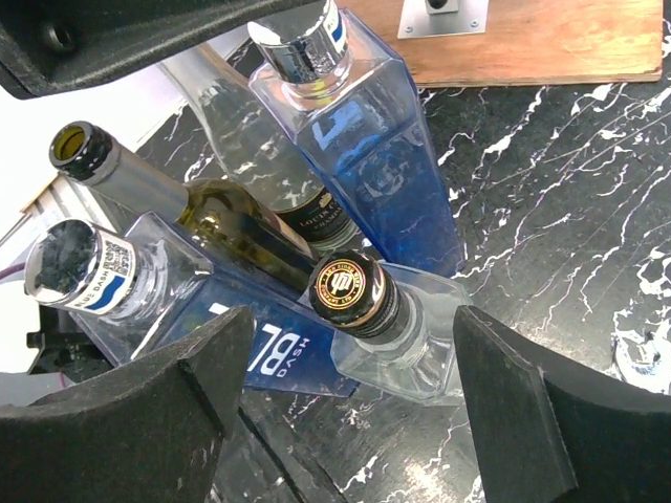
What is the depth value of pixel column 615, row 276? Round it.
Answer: Approximately 15 inches.
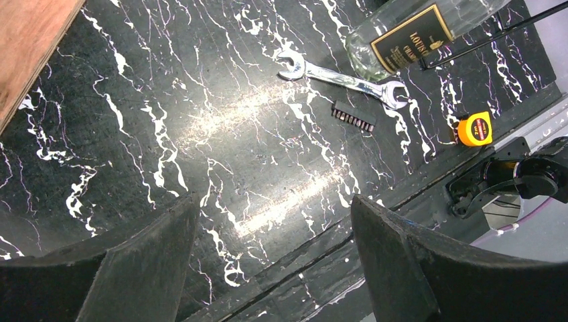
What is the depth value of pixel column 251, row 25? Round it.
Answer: Approximately 17 inches.
